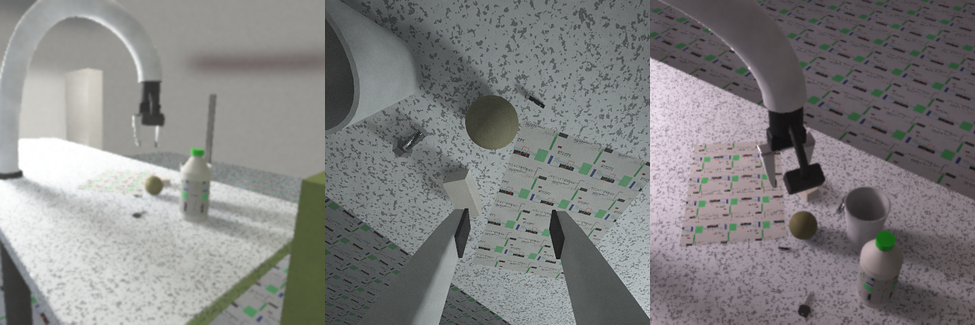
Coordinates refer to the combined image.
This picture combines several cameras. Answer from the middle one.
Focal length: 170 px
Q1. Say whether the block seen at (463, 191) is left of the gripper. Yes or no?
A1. yes

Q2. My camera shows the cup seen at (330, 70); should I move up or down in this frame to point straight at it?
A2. Shift up, then it points at the cup seen at (330, 70).

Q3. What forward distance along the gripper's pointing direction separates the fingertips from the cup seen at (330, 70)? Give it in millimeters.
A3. Roughly 97 mm.

